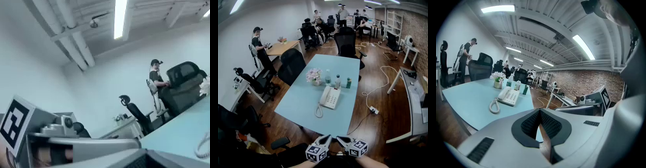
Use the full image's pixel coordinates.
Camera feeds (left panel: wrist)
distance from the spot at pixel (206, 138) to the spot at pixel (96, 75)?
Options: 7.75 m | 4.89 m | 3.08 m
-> 3.08 m
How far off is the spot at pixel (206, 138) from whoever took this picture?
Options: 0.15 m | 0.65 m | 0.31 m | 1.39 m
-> 0.31 m
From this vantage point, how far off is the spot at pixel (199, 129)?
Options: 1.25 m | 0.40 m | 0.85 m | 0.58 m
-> 0.40 m
